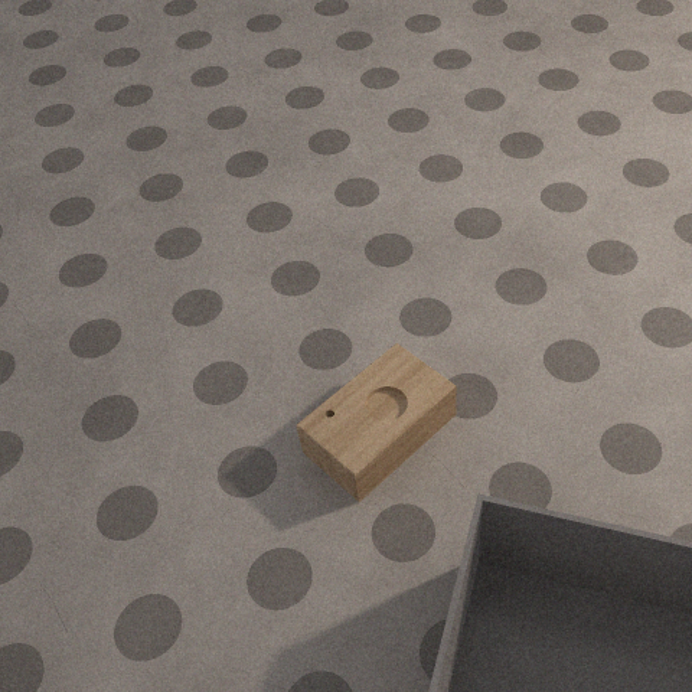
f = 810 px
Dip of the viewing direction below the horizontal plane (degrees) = 50
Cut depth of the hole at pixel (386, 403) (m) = 0.003
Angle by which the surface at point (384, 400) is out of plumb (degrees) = 89
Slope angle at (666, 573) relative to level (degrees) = 90
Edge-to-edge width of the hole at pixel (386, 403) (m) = 0.020
